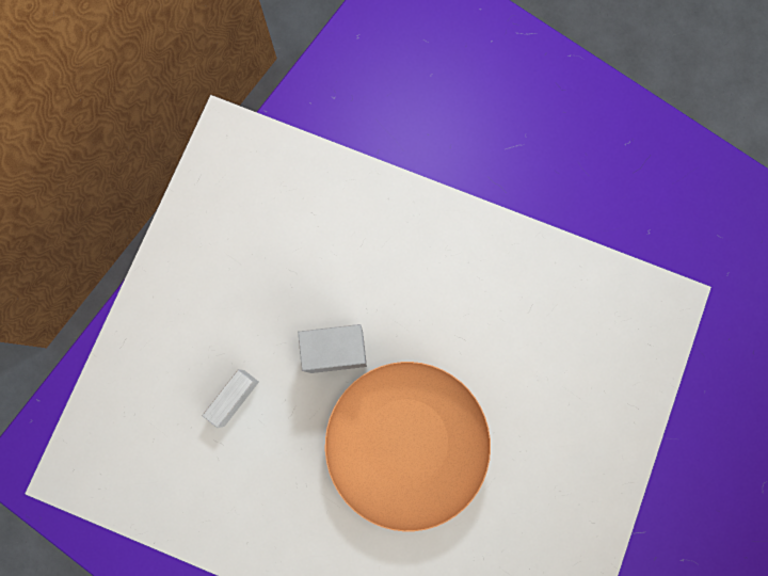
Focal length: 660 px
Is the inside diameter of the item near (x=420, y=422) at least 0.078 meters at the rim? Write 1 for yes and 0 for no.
1
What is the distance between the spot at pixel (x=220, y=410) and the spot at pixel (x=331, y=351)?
0.127 meters
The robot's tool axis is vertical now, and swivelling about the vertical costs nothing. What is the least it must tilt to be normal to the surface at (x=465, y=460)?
34 degrees
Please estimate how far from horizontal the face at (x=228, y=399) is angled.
1 degree
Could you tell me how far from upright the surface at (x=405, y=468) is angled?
90 degrees
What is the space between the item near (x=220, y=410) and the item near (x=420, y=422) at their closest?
0.079 meters
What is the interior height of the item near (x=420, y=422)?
0.038 meters
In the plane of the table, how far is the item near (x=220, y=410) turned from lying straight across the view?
53 degrees
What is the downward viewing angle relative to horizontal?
81 degrees
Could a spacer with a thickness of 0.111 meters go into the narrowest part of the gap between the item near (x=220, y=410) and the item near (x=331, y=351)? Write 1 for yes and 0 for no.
0
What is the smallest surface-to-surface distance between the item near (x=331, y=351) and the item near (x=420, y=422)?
0.006 meters
